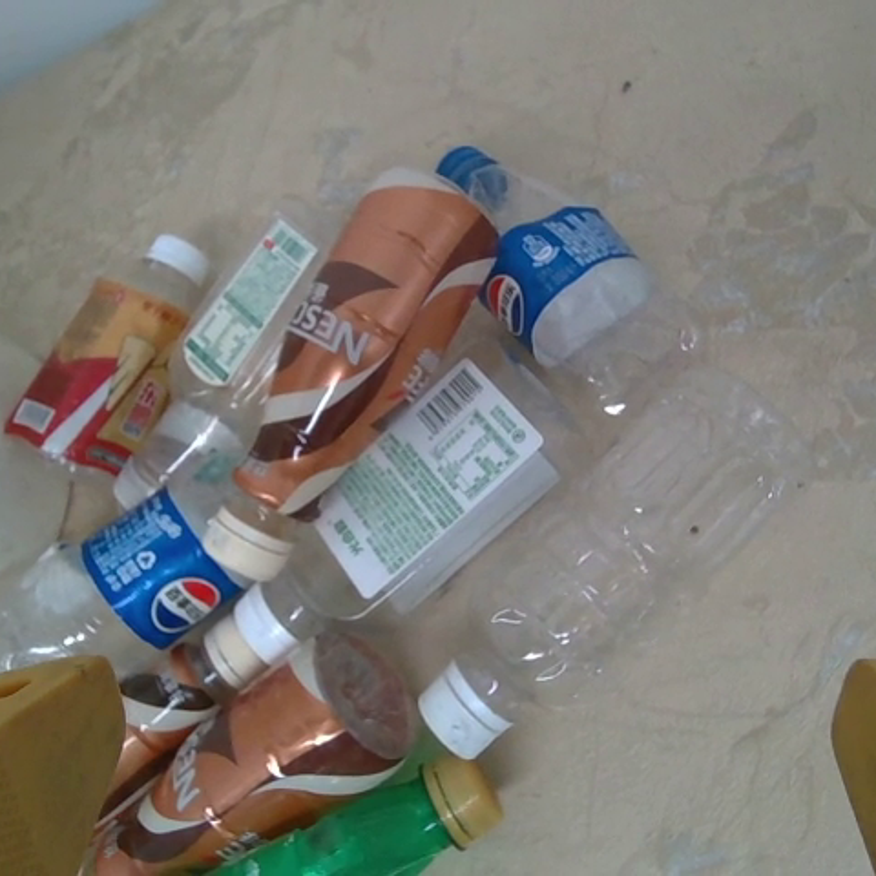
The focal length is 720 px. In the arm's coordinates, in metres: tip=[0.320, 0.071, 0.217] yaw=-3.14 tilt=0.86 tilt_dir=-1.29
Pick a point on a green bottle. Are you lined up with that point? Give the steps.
Green bottle: at (389, 834)
Where the gripper would land if it went straight down: (639, 695)
Offset right in the picture ≈ -0.082 m
Offset up in the picture ≈ -0.046 m
Picture right, in the arm's axes = (cos(yaw), sin(yaw)) = (cos(-3.14), sin(-3.14)) = (-1.000, -0.002)
Picture up, in the arm's axes = (-sin(yaw), cos(yaw)) = (0.002, -1.000)
Move = offset right × picture right + offset up × picture up = -0.082 × (-1.000, -0.002) + (-0.046) × (0.002, -1.000) = (0.082, 0.046) m
Target = tip + move = (0.320, 0.071) + (0.082, 0.046) = (0.402, 0.117) m
Length of the move = √(0.082² + 0.046²) = 0.094 m
Lined up (within 0.02 m)? 0.094 ≥ 0.02, so no
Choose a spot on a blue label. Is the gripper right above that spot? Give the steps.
Blue label: at (145, 561)
Where the gripper would land if it went straight down: (639, 695)
Offset right in the picture ≈ -0.183 m
Offset up in the picture ≈ 0.049 m
Picture right, in the arm's axes = (cos(yaw), sin(yaw)) = (cos(-3.14), sin(-3.14)) = (-1.000, -0.002)
Picture up, in the arm's axes = (-sin(yaw), cos(yaw)) = (0.002, -1.000)
Move = offset right × picture right + offset up × picture up = -0.183 × (-1.000, -0.002) + 0.049 × (0.002, -1.000) = (0.183, -0.049) m
Target = tip + move = (0.320, 0.071) + (0.183, -0.049) = (0.503, 0.022) m
Length of the move = √(0.183² + (-0.049)²) = 0.189 m
Lined up (within 0.02 m)? 0.189 ≥ 0.02, so no
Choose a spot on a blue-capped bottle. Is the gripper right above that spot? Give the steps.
Blue-capped bottle: at (572, 291)
Where the gripper would land if it went straight down: (639, 695)
Offset right in the picture ≈ -0.010 m
Offset up in the picture ≈ 0.149 m
Picture right, in the arm's axes = (cos(yaw), sin(yaw)) = (cos(-3.14), sin(-3.14)) = (-1.000, -0.002)
Picture up, in the arm's axes = (-sin(yaw), cos(yaw)) = (0.002, -1.000)
Move = offset right × picture right + offset up × picture up = -0.010 × (-1.000, -0.002) + 0.149 × (0.002, -1.000) = (0.010, -0.149) m
Target = tip + move = (0.320, 0.071) + (0.010, -0.149) = (0.330, -0.078) m
Length of the move = √(0.010² + (-0.149)²) = 0.149 m
Lined up (within 0.02 m)? 0.149 ≥ 0.02, so no
